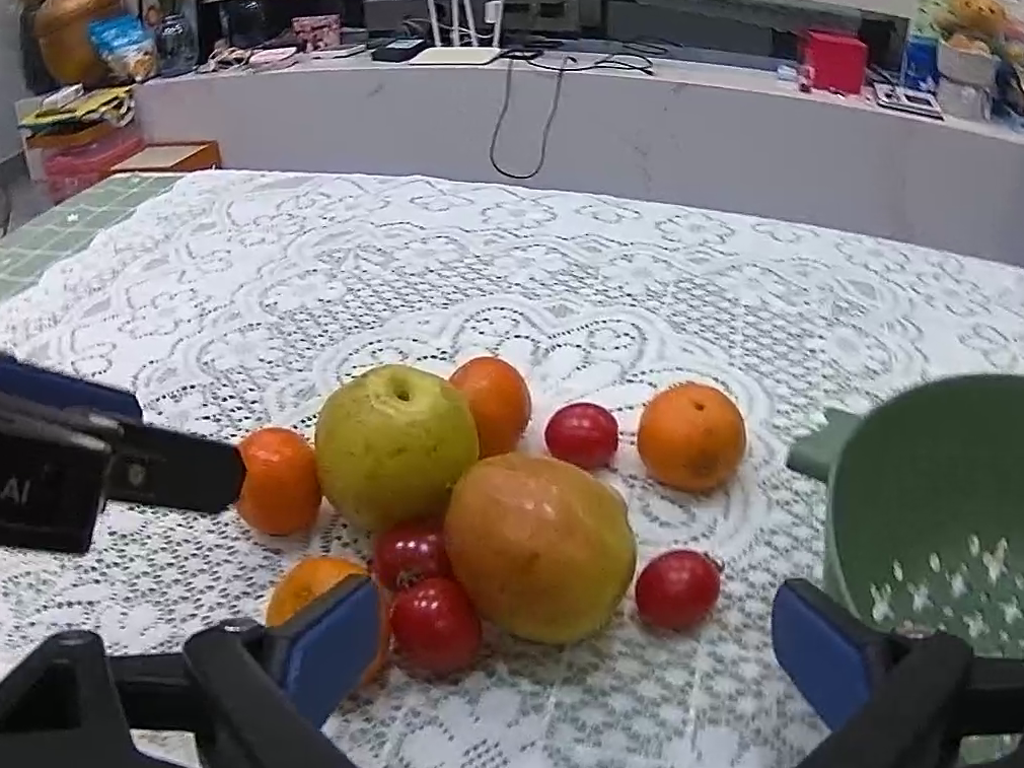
> Suppose the green colander was accidentally set down in the green pear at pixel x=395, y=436's spot. To return it, should it go left or right in this view? Return JSON.
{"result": "right"}
> Someone behind the camera has a finger on the green colander. Should I tell them to slide it right or left to reach the green pear? Return JSON.
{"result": "left"}
